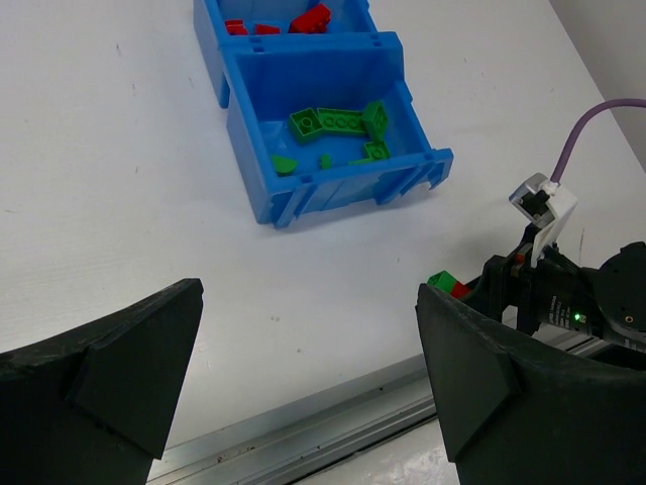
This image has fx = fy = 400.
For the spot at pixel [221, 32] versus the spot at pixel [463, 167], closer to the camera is the spot at pixel [221, 32].
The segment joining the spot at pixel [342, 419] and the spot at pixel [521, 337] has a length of 13.5 inches.
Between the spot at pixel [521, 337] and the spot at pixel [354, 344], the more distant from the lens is the spot at pixel [354, 344].
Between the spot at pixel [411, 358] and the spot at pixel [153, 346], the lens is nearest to the spot at pixel [153, 346].
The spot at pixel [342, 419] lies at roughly 15.7 inches from the camera.
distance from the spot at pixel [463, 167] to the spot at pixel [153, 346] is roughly 20.9 inches
